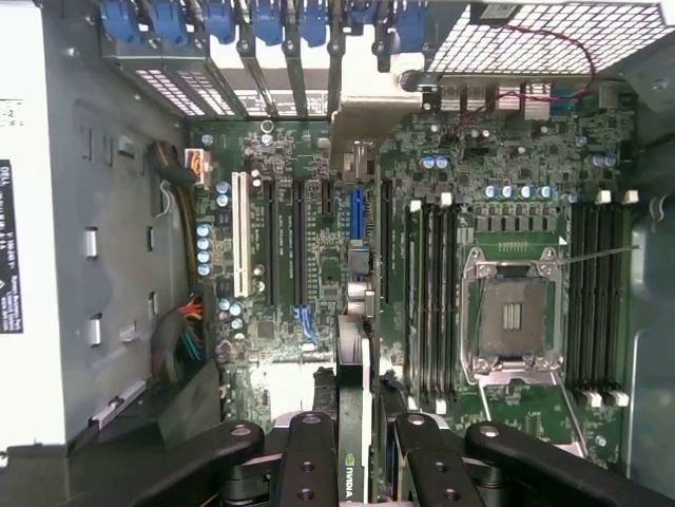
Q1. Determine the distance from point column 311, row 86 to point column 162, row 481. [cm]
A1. 20.4

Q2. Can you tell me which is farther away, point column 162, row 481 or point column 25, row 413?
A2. point column 25, row 413

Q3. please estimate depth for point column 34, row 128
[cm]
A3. 14.9

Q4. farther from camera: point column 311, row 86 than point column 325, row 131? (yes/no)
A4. no

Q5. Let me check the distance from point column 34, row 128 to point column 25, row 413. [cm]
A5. 10.6

